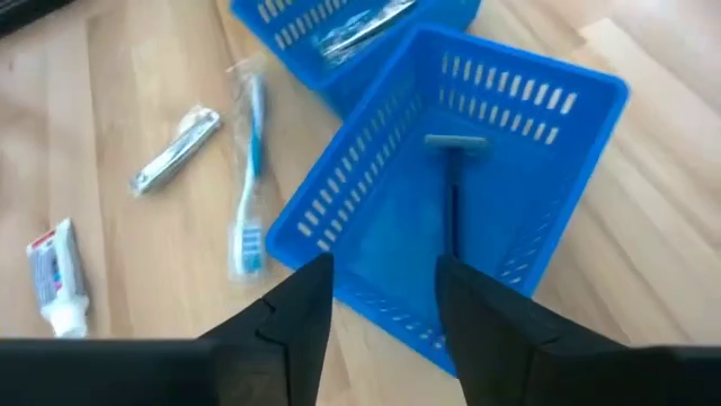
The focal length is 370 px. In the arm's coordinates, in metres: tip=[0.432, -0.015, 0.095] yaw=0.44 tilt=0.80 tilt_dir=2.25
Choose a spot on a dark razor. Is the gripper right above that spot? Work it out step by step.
Dark razor: pixel (453, 179)
Where the gripper would land: (420, 311)
Error right in the image ≈ 0.025 m
Error up in the image ≈ 0.074 m
Image right, in the arm's axes = (cos(yaw), sin(yaw)) = (cos(0.44), sin(0.44)) = (0.905, 0.426)
Image up, in the arm's axes = (-sin(yaw), cos(yaw)) = (-0.426, 0.905)
Move = error right × image right + error up × image up = 0.025 × (0.905, 0.426) + 0.074 × (-0.426, 0.905) = (-0.009, 0.078) m
Target = tip + move = (0.432, -0.015) + (-0.009, 0.078) = (0.423, 0.063) m
Distance to move = √((-0.009)² + 0.078²) = 0.079 m
Lined up (within 0.02 m)? 0.079 ≥ 0.02, so no
